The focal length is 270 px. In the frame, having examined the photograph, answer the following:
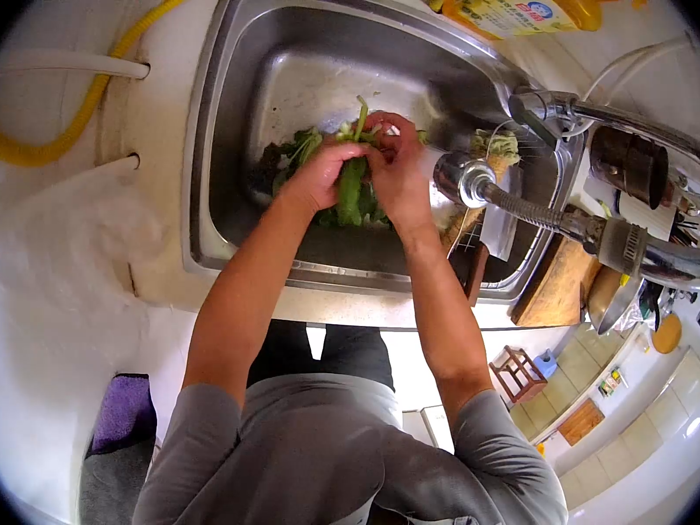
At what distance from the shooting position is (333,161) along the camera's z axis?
1.060 ft

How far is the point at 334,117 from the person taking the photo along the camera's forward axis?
19.25 inches

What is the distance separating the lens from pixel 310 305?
443mm

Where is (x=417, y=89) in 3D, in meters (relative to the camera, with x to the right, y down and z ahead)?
(0.140, -0.362, 0.464)

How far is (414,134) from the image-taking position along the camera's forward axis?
30.5 cm

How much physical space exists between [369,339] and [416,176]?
1.545ft

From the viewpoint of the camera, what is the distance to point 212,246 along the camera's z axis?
359 millimetres

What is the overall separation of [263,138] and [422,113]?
33.7 centimetres

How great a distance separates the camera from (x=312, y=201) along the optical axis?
0.349 meters

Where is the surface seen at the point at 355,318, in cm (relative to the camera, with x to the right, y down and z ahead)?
(1.0, 9.9, 47.1)

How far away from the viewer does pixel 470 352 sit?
0.324m

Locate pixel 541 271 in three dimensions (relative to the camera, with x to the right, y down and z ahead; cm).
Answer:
(42.8, 2.0, 49.0)

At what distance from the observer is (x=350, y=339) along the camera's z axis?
0.668 m

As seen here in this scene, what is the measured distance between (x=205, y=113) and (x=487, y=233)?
51.3 centimetres

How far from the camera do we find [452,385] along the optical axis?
0.331 m
